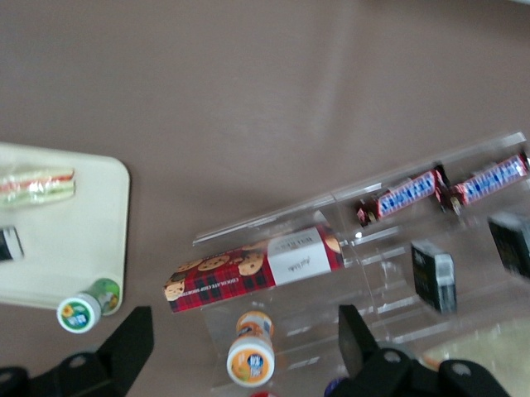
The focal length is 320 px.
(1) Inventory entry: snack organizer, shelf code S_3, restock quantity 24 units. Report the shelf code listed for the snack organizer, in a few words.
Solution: Shelf code S_3
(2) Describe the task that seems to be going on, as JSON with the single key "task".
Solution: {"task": "sorting packaged snacks and small items between trays"}
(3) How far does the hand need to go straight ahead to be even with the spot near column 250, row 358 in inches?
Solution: 7.6 inches
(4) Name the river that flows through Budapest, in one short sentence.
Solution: The Danube flows through Budapest.
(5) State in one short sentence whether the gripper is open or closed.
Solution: The gripper is open.
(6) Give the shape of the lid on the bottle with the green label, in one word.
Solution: Round
